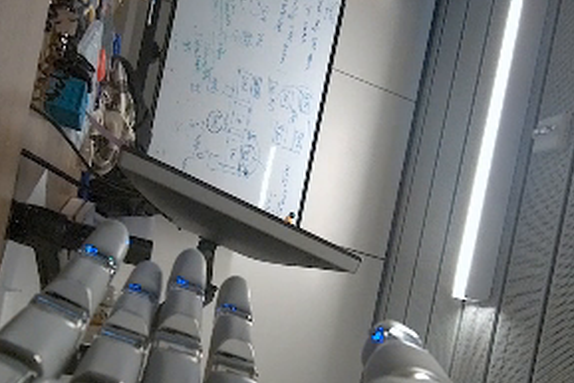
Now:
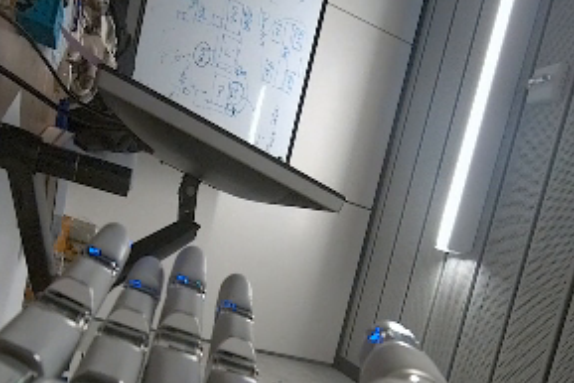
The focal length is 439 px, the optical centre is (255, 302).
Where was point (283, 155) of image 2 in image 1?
[294, 212]
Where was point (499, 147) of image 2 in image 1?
[509, 195]
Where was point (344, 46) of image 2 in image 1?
[350, 107]
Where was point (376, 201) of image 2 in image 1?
[388, 255]
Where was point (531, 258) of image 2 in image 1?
[552, 304]
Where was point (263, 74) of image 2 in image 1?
[273, 136]
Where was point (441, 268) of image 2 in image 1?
[459, 317]
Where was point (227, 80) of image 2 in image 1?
[239, 143]
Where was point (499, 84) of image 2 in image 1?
[504, 135]
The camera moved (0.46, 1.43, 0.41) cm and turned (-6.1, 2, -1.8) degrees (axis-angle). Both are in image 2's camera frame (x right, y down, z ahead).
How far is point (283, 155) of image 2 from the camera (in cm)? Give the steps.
In image 1: (294, 212)
Lens distortion: small, but non-square pixels can throw off triangulation
Depth: about 210.8 cm
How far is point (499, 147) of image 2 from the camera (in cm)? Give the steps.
In image 1: (509, 195)
Lens distortion: small, but non-square pixels can throw off triangulation
Depth: about 179.3 cm
